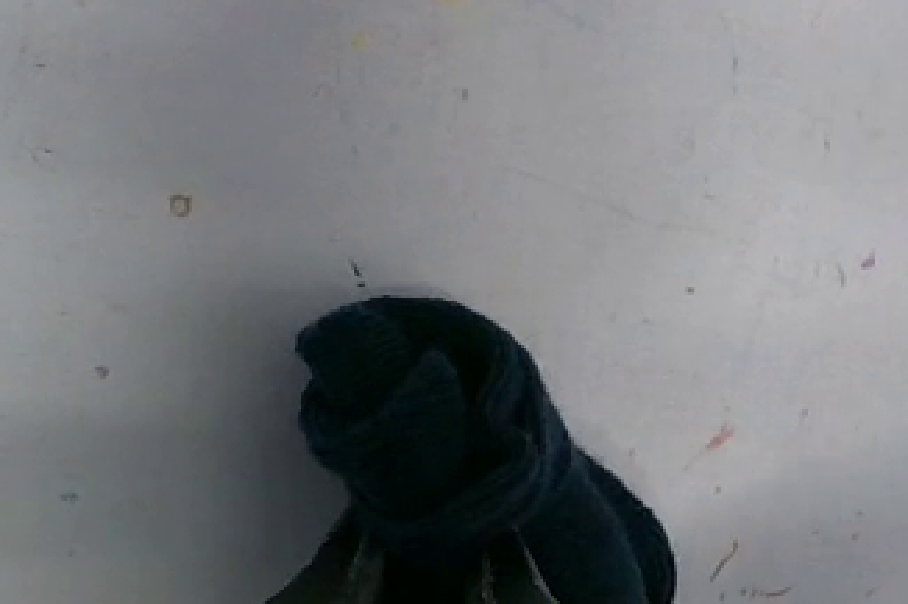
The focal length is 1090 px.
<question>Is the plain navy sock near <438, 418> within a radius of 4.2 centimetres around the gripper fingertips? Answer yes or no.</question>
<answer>Yes.</answer>
